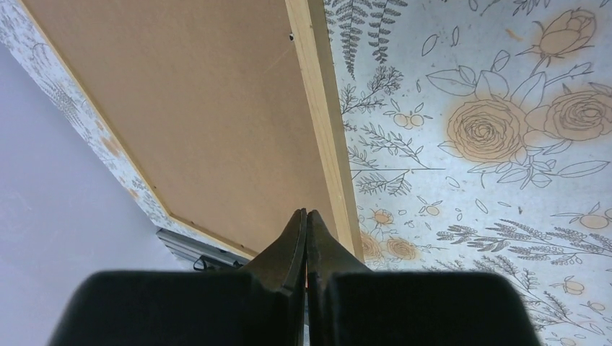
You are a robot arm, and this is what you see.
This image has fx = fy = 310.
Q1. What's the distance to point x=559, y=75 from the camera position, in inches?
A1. approximately 5.4 inches

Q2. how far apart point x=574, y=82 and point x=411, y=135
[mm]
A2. approximately 84 millimeters

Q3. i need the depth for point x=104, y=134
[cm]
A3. approximately 54.0 centimeters

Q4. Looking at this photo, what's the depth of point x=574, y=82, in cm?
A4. approximately 13.7 centimeters

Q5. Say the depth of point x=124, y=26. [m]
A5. approximately 0.296 meters

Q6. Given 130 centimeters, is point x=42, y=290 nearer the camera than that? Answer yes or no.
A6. yes

